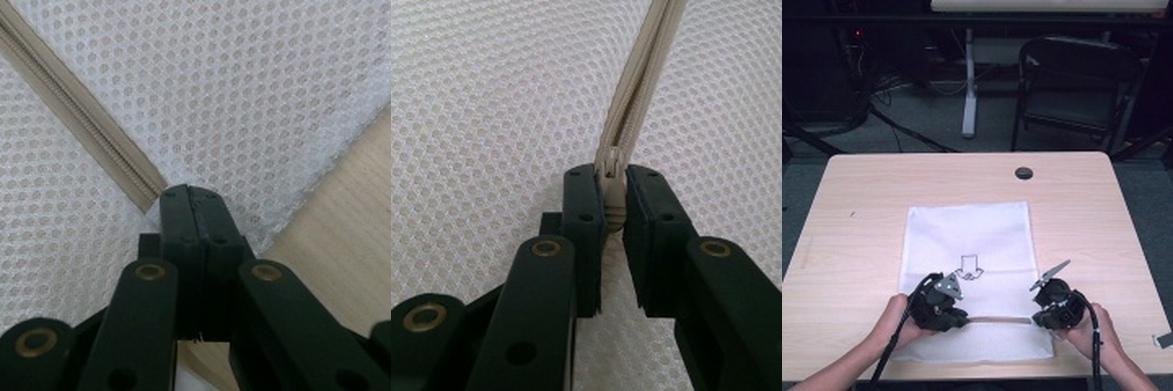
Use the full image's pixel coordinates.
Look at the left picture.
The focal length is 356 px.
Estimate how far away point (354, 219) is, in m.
0.11
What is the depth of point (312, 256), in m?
0.11
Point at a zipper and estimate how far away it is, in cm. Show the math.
Location: (75, 109)
Edge pixels: (50, 106), (78, 81)
Apparent span = √((78 − 50)² + (106 − 81)²) = 38 px
True span ≈ 1.3 cm
Depth = focal length × true span ÷ apparent span = 356 × 1.3 ÷ 38 = 12.2 cm
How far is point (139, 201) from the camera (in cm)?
10.3
